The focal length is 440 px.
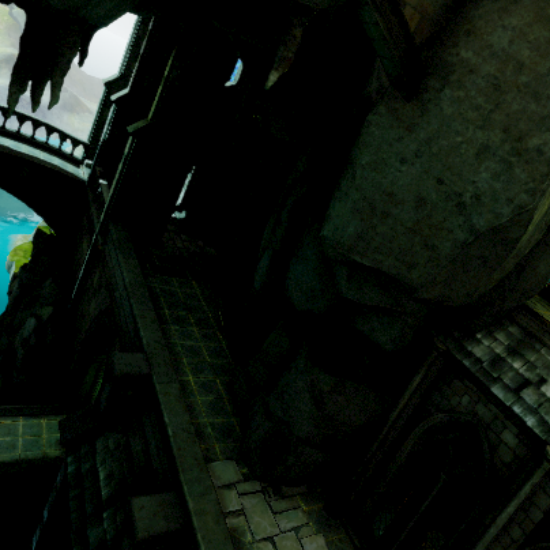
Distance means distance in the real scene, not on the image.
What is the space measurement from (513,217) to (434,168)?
1.65 meters

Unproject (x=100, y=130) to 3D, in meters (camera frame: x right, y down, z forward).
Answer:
(-10.55, -9.05, 27.88)

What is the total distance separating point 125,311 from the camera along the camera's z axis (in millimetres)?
16616

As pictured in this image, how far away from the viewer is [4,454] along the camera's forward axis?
18244 mm

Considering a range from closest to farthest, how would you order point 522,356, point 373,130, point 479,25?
point 479,25 → point 373,130 → point 522,356

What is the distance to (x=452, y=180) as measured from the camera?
24.8 ft

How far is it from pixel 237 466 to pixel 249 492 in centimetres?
81

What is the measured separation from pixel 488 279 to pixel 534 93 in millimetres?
3701

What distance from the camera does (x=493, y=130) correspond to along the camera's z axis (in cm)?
688

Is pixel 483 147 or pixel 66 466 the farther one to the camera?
pixel 66 466

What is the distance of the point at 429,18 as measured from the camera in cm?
679

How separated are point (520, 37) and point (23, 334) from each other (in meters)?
23.2

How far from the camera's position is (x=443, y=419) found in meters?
10.1

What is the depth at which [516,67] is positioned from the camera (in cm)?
651

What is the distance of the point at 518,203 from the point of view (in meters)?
6.96

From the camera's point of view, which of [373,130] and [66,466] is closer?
[373,130]

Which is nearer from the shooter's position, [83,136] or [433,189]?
[433,189]

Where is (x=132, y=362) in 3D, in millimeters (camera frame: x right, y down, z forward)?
(-3948, 2443, 13339)

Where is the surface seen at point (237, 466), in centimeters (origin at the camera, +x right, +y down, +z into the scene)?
(-91, 513, 1247)

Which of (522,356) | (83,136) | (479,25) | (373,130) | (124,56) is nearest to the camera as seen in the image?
(479,25)

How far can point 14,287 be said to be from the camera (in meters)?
32.3

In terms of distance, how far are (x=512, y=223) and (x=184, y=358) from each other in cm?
1160

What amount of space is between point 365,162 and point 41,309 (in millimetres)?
19302
